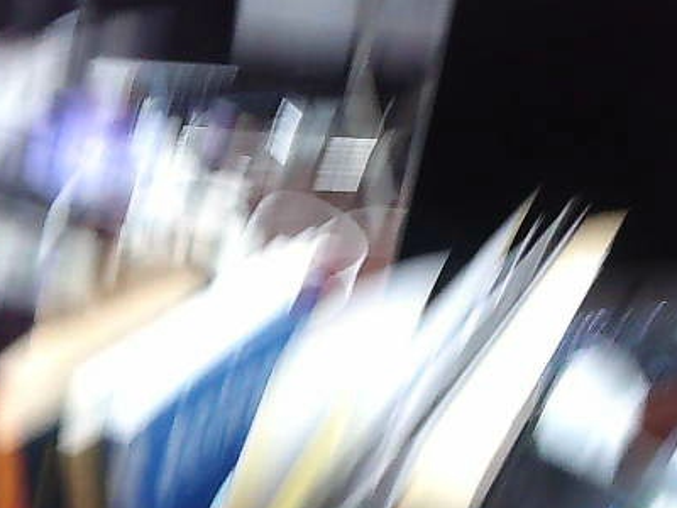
Query: What depth would a depth sensor at the camera report for the surface at (192, 88), in m?
Result: 1.112
Query: Depth to the surface at (178, 249), please. In m, please.
Result: 0.889
Query: How long would a straight line from the surface at (253, 293) to the surface at (281, 397) be, in m?
Result: 0.180
Query: the depth at the surface at (236, 202), in m?
Result: 1.021
Query: Give me the range from the camera to the surface at (674, 224). In m, please.
Result: 0.813
